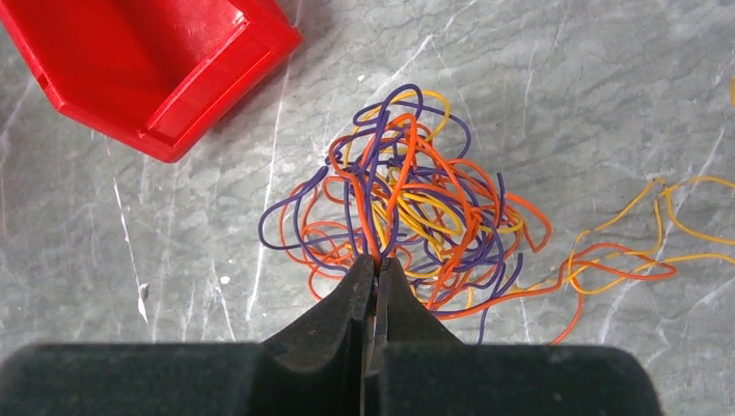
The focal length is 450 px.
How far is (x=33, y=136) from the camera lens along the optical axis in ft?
1.233

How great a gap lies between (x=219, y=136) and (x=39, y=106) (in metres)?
0.172

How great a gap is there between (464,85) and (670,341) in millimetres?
173

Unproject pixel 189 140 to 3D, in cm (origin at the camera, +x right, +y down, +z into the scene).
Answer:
(-10.8, -4.1, 28.1)

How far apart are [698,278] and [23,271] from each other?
0.506m

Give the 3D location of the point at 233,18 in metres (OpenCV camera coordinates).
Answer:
(-0.084, -0.119, 0.286)

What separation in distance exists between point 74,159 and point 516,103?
1.095ft

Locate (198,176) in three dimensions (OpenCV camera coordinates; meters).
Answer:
(-0.117, -0.022, 0.320)

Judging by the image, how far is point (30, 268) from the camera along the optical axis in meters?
0.406

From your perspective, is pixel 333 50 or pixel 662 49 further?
pixel 333 50

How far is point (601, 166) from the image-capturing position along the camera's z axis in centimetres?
22.2

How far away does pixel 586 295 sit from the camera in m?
0.236

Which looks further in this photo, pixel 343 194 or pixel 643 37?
pixel 343 194

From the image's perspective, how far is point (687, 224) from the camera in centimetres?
21.2

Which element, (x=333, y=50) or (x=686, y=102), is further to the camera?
(x=333, y=50)

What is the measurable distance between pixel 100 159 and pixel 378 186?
0.859 feet

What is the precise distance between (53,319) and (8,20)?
0.869 ft

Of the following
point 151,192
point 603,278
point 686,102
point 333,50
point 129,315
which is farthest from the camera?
point 129,315

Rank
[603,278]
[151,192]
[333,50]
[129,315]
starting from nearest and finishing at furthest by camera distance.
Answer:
1. [603,278]
2. [333,50]
3. [151,192]
4. [129,315]

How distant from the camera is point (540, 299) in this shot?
245 millimetres

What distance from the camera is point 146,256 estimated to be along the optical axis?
1.153 ft

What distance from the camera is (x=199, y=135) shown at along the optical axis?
27.9 centimetres

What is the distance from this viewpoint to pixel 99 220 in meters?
0.364
